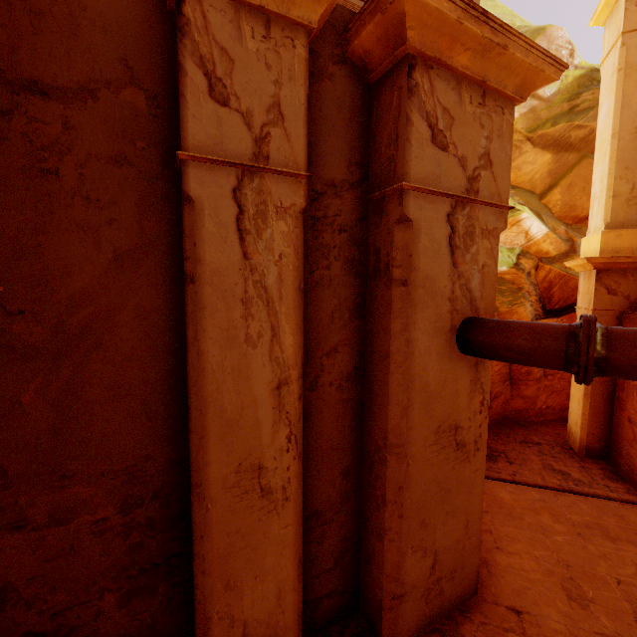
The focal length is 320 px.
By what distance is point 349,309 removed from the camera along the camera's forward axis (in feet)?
13.3

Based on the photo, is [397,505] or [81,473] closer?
[81,473]

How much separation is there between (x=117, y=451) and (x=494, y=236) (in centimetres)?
506

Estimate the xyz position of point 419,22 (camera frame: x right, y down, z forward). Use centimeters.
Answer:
(101, -296, 319)

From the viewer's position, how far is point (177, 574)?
11.1 feet

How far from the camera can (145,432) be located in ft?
10.2

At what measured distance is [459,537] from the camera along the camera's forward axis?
14.9 feet

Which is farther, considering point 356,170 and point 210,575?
point 356,170

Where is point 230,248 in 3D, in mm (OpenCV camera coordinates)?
(-823, -655, 2975)

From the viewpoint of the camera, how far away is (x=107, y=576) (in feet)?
10.1

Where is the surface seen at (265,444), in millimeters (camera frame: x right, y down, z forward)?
(-551, 1303, 3295)

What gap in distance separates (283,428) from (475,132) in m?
4.22

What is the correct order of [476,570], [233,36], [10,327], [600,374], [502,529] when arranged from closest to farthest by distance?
[10,327] → [233,36] → [600,374] → [476,570] → [502,529]

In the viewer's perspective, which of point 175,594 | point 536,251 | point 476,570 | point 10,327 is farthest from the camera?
point 536,251

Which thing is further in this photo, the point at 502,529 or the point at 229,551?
the point at 502,529

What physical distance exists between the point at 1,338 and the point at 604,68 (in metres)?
14.0

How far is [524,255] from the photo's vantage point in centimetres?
1280

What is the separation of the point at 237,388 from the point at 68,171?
236 centimetres

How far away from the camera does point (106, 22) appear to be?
269 centimetres

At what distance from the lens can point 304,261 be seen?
3.72m

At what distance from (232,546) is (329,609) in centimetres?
223

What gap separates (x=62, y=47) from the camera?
2576 millimetres

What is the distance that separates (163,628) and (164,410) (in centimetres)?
236
